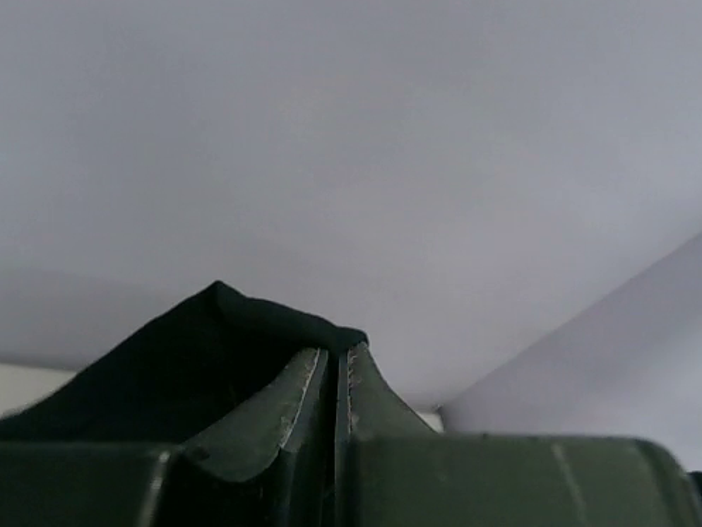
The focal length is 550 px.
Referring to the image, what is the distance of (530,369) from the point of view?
1.036m

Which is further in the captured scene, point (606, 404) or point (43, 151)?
point (606, 404)

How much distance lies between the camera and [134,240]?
22.74 inches

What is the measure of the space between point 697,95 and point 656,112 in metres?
0.048

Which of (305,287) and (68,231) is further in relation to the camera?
(305,287)

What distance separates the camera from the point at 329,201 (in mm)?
610

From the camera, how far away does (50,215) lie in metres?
0.524

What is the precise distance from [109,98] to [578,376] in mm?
855

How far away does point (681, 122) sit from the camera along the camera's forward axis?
0.659 metres

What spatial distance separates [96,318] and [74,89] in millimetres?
316

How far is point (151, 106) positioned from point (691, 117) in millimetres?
604

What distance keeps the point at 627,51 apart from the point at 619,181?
0.677 ft

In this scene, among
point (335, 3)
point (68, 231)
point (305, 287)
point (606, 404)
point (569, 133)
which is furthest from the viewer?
point (606, 404)

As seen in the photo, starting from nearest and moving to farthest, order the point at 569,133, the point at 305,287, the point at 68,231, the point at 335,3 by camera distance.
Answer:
the point at 335,3 → the point at 68,231 → the point at 569,133 → the point at 305,287

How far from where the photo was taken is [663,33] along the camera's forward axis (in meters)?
0.550

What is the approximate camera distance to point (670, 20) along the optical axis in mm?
540

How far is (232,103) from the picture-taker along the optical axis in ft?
1.582

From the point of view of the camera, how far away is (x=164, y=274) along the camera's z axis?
63.2 cm

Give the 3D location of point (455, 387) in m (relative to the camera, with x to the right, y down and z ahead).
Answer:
(0.214, 0.255, 1.121)

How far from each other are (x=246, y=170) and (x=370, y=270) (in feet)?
0.810

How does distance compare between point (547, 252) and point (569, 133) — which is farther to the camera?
point (547, 252)

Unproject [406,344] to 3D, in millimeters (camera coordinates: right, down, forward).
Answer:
(92, 135, 922)

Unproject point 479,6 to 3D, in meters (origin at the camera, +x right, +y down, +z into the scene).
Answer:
(0.109, -0.218, 0.475)
